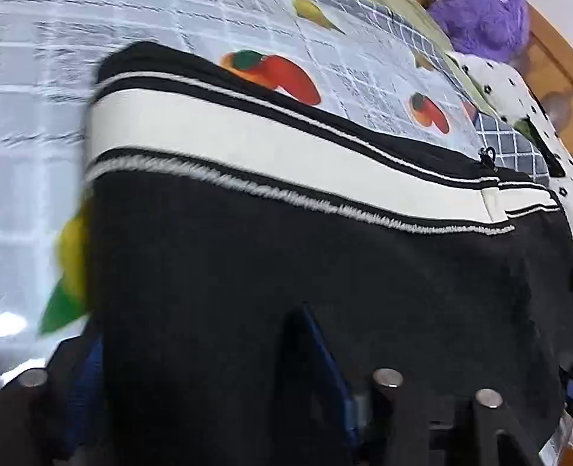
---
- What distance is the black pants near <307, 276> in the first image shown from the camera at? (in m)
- 0.13 m
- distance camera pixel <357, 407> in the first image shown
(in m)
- 0.07 m
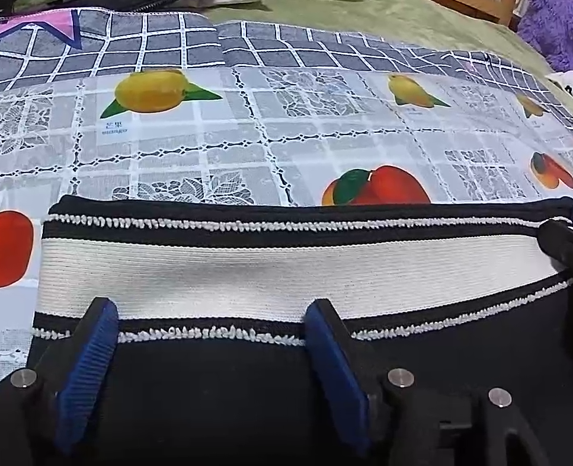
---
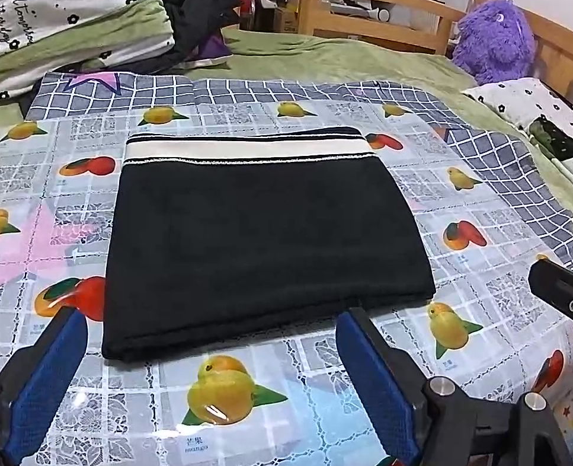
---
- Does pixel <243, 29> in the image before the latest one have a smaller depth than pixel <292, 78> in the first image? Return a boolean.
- False
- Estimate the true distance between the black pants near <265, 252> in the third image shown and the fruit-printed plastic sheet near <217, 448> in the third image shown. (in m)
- 0.18 m
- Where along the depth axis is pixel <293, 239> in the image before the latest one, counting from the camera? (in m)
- 0.15 m
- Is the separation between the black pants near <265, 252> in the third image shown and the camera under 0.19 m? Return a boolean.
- False
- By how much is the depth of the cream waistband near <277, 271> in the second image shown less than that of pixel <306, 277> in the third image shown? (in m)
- 0.19 m
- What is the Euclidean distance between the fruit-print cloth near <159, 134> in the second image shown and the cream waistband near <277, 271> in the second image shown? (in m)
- 0.13 m
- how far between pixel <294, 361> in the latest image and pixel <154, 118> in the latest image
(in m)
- 0.46 m
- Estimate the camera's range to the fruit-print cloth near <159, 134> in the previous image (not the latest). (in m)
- 0.22 m
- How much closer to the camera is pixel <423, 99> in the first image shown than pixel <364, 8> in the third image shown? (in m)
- 1.61 m
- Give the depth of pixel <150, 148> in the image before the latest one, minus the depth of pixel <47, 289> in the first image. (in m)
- 0.11 m
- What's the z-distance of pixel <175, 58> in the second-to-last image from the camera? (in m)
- 0.31 m
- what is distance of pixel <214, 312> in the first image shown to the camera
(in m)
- 0.10 m
